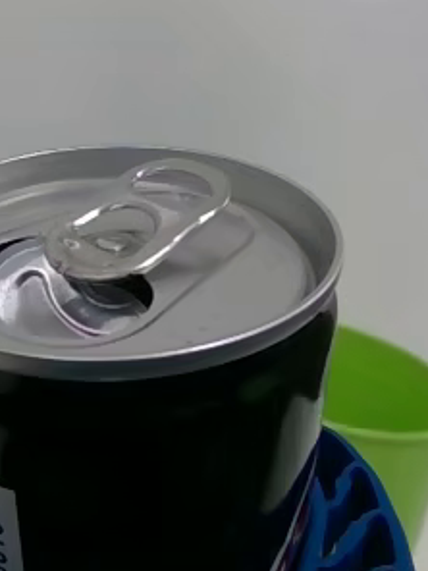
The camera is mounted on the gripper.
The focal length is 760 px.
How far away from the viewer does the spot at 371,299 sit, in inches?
25.9 in
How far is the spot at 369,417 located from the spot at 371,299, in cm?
14.4 cm
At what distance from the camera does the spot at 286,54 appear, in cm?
48.7 cm
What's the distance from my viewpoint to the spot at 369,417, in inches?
21.2 in
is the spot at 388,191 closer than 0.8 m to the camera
yes
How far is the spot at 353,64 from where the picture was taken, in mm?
532 mm
